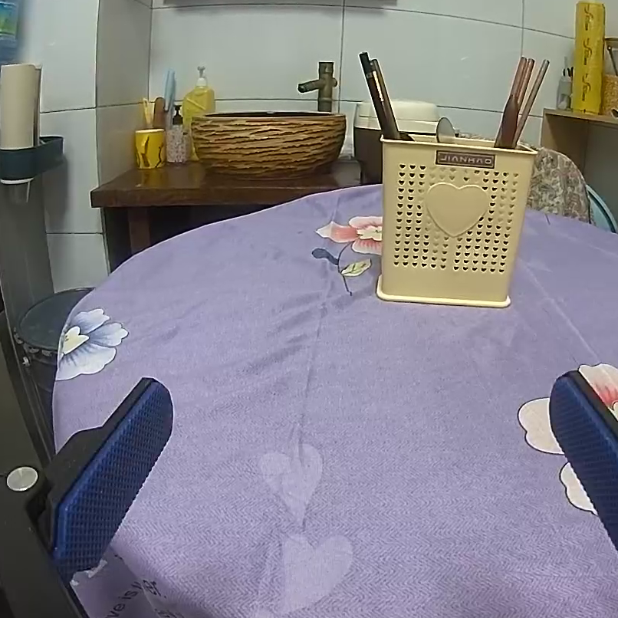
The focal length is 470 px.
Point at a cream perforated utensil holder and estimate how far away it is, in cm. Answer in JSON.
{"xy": [455, 202], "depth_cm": 41.6}
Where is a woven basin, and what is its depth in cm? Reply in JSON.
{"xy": [246, 143], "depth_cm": 97.3}
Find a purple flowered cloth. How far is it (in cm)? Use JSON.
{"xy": [361, 521], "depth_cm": 20.5}
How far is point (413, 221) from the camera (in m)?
0.43
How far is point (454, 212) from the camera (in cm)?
42.0
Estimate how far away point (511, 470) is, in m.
0.24
